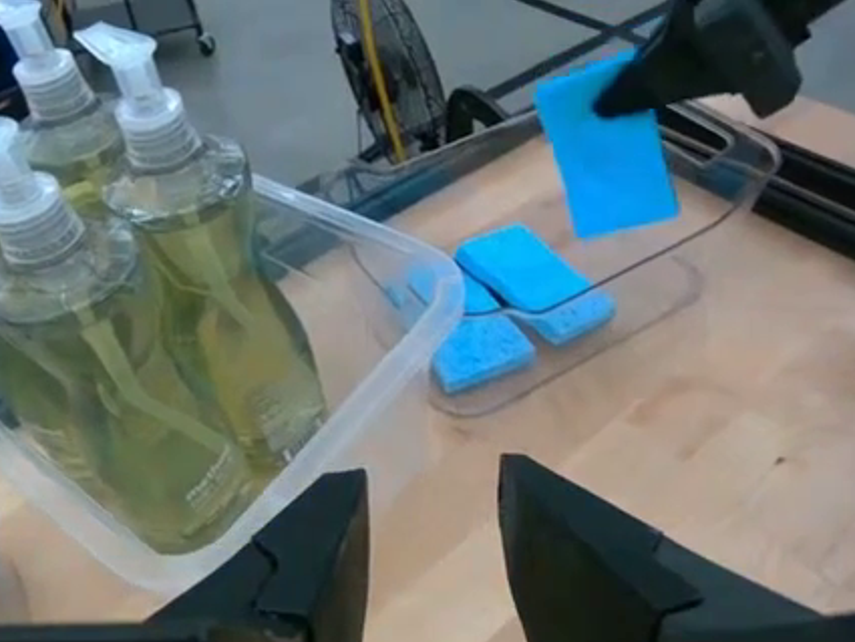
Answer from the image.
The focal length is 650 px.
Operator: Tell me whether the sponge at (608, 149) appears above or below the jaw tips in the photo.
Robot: The sponge at (608, 149) appears above the jaw tips in the photo.
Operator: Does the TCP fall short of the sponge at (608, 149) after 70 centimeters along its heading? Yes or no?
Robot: no
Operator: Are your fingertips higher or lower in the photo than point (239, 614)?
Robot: In the photo, the fingertips appear higher than point (239, 614).
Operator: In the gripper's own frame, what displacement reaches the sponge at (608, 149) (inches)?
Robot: You'd move 5.2 inches right, 1.7 inches up and 12.1 inches forward.
